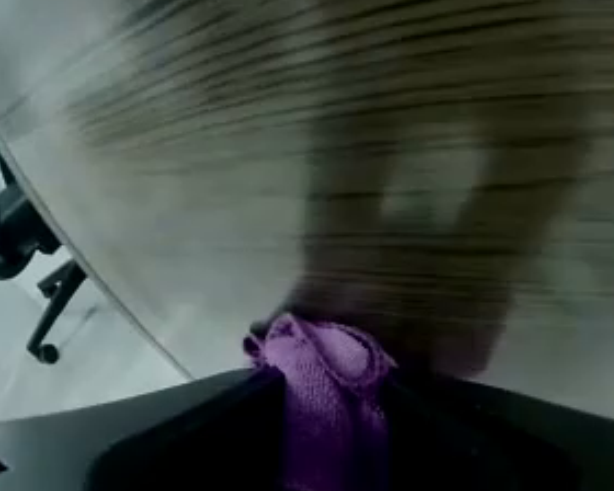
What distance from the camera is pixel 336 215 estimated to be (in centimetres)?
7.3

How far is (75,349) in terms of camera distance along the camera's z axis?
3.011 feet

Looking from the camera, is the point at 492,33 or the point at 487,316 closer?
the point at 492,33

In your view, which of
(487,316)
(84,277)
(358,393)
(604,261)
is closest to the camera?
(604,261)

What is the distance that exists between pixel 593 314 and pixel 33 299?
1.56 meters

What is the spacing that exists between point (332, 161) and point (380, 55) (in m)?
0.02

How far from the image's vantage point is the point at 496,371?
0.289 feet

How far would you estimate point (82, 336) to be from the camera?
954 mm

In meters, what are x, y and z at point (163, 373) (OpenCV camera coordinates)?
(-0.344, 0.311, 0.755)

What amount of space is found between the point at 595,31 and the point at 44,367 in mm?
1303

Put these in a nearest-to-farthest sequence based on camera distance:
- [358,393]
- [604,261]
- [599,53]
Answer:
[599,53] → [604,261] → [358,393]

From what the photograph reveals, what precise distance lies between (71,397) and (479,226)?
1.08 metres

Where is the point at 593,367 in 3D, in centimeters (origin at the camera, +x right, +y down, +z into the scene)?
(7.7, 3.6, 7.1)

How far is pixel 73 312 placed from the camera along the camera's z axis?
106.4 centimetres

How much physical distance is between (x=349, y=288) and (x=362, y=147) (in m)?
0.04

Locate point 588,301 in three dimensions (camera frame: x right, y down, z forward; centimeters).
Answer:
(6.1, 1.4, 5.9)

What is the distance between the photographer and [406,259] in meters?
0.07

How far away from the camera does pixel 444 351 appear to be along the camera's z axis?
91 mm

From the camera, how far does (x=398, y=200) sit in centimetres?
6.3

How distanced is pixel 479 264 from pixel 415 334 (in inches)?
1.34

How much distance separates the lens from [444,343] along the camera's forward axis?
88 mm

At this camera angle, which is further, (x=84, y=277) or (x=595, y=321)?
(x=84, y=277)
